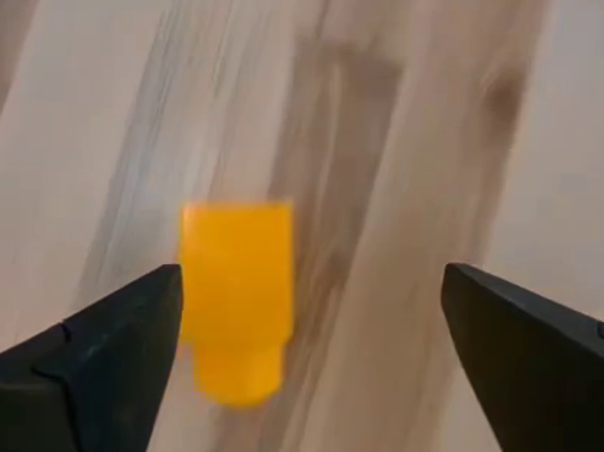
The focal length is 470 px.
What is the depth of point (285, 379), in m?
0.16
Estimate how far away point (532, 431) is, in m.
0.08
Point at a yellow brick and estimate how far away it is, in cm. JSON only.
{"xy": [233, 295], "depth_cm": 13.3}
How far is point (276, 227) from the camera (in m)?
0.14
